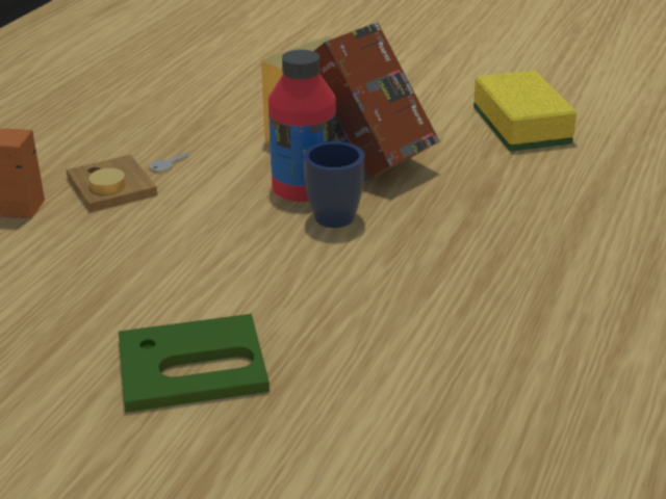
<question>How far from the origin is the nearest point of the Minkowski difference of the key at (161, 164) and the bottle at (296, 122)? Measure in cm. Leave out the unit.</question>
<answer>8.9</answer>
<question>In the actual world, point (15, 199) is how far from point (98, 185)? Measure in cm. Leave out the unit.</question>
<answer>6.7</answer>
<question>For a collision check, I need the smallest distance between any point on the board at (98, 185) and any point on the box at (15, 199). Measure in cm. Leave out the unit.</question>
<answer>2.7</answer>
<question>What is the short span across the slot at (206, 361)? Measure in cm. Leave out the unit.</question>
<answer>2.2</answer>
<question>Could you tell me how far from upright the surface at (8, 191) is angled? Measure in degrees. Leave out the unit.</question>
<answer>0</answer>
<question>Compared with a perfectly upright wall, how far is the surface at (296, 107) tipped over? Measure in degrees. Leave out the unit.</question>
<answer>30</answer>
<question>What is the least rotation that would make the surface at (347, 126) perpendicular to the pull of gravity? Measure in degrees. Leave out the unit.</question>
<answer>90</answer>
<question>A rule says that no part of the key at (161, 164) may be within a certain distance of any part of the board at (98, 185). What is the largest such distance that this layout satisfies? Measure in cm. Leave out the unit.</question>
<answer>0.9</answer>
